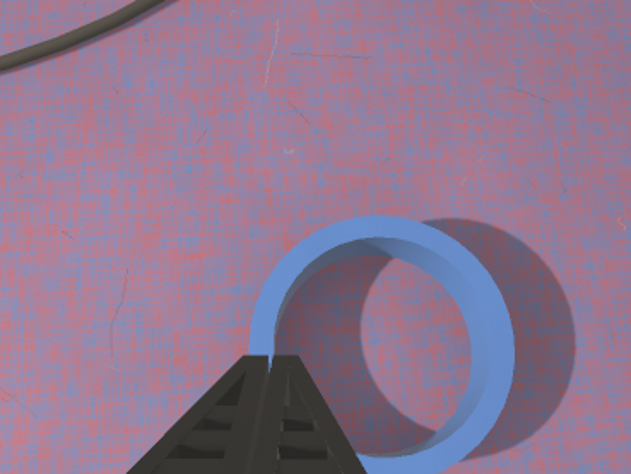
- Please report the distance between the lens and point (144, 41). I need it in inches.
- I'd say 10.3 inches.
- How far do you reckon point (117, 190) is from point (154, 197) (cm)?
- roughly 1.5 centimeters
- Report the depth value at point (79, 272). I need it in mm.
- About 232 millimeters.
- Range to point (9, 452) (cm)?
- The camera is 21.2 centimeters from point (9, 452).
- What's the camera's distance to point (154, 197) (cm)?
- It's about 24.2 centimeters away.
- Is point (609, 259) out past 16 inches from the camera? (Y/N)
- N
